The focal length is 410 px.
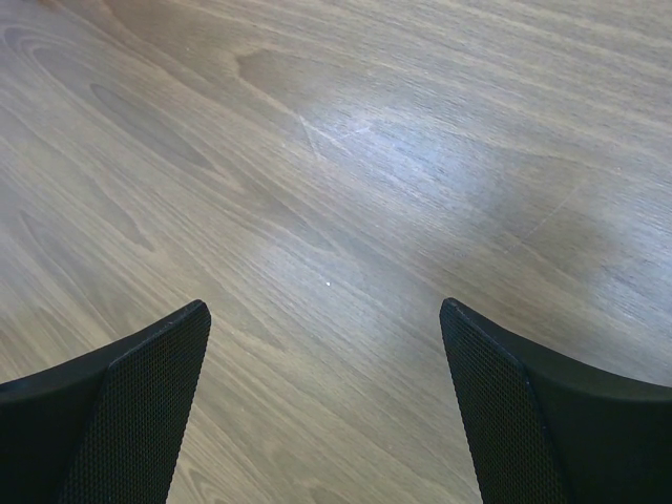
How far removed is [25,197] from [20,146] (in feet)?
0.16

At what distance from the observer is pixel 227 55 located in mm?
268

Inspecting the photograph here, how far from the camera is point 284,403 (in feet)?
0.86

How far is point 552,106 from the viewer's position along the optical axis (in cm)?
18.3

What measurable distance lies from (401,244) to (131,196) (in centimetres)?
22.3

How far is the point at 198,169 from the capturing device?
0.934 feet

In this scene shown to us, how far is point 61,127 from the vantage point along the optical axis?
35.9 cm

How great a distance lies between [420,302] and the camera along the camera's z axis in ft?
0.71

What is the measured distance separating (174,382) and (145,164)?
0.24 metres

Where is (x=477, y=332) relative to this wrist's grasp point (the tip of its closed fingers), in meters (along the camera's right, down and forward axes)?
(0.043, 0.001, -0.039)

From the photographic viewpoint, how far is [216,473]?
0.963 feet

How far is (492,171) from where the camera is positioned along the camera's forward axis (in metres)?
0.20

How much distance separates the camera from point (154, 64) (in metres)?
0.30

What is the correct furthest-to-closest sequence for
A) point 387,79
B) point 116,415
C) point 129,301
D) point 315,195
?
point 129,301
point 315,195
point 387,79
point 116,415

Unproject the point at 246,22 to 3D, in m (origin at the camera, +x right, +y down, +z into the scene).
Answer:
(-0.059, -0.147, 0.259)

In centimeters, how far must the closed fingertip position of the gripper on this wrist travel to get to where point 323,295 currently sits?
9.5

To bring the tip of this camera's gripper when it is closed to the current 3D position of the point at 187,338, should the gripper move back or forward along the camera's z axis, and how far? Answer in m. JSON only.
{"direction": "back", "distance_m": 0.022}

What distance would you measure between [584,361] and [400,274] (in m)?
0.09

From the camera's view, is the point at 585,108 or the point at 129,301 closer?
the point at 585,108

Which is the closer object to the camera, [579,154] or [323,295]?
[579,154]

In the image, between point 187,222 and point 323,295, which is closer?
point 323,295

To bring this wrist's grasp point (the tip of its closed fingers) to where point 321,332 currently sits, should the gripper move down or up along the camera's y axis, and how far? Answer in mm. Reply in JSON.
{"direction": "down", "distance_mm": 27}

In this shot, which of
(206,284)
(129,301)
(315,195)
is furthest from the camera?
(129,301)

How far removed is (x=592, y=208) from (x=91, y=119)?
0.37 m

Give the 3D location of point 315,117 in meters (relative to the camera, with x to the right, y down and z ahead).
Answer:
(-0.014, -0.080, 0.240)

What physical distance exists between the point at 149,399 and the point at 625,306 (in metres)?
0.18

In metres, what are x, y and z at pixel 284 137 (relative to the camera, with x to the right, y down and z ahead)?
(-0.033, -0.071, 0.251)
